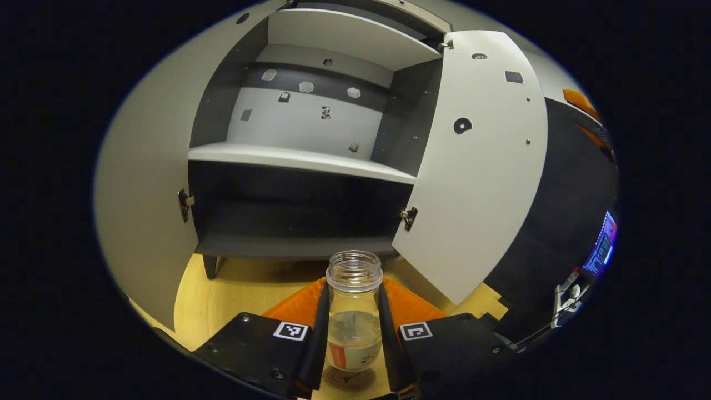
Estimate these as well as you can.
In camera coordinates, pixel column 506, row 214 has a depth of 0.192 meters.
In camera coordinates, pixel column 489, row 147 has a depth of 0.219 meters.
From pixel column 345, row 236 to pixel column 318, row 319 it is 0.335 meters.
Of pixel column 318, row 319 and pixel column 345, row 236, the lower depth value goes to pixel column 318, row 319.
